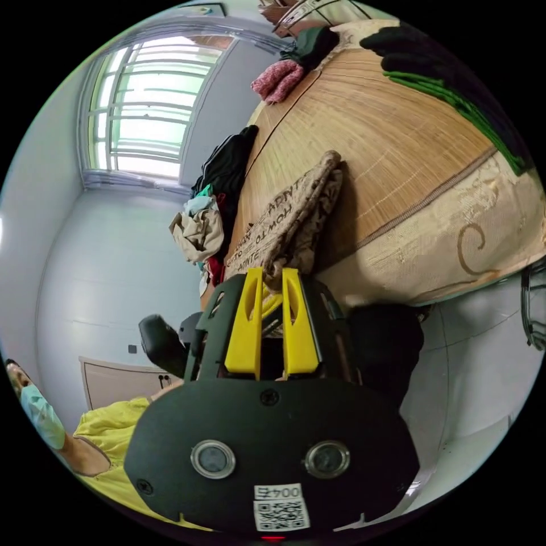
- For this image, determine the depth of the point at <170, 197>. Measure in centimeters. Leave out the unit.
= 207.4
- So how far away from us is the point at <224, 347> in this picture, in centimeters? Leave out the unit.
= 6.7
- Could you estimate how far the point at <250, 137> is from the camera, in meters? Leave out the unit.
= 0.720
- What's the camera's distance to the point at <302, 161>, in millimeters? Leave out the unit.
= 325
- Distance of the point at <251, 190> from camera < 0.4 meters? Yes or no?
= no
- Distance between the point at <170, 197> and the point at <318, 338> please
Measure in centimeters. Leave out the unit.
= 294.7
